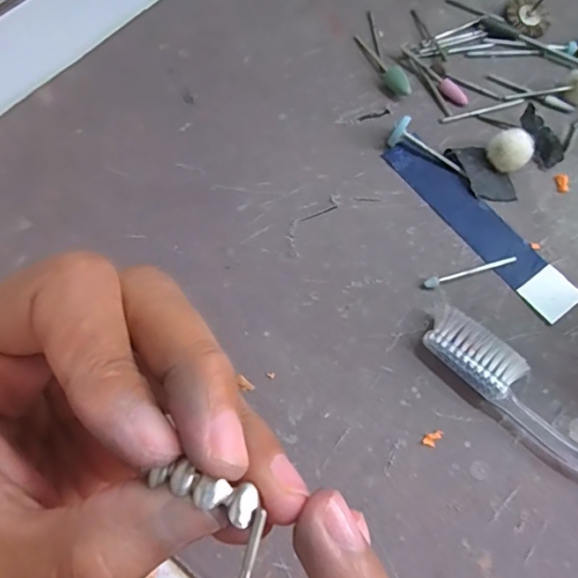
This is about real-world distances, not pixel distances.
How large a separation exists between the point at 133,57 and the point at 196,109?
4.2 centimetres

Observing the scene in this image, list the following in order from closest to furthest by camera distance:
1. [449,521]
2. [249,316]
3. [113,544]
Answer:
[113,544] < [449,521] < [249,316]

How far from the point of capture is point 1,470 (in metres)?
0.12

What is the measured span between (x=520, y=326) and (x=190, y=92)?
18.1 cm

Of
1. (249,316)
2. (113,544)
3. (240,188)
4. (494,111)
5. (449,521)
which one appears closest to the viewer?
(113,544)

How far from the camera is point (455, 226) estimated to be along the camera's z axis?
0.23m

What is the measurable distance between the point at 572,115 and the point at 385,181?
10.4 centimetres

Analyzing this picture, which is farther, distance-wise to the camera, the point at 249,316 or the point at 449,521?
the point at 249,316

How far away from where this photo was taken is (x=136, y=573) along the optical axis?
0.340 ft

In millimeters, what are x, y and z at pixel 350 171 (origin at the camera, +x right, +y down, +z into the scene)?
(28, -53, 236)

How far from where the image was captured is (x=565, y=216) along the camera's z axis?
0.23 metres

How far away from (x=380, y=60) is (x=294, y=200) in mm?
94

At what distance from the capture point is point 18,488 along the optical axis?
12.1 cm

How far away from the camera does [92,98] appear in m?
0.24

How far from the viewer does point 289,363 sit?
0.20m

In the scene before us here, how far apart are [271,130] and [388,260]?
0.271ft

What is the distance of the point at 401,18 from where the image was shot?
27.4cm

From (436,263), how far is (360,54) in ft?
0.39

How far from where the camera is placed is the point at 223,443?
0.10m

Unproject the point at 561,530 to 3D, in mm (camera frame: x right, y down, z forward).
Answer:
(96, 85, 183)

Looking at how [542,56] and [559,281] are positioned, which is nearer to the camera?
[559,281]

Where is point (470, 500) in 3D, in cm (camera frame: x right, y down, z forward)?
(6.5, 7.5, 18.5)

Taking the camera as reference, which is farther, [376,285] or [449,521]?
[376,285]
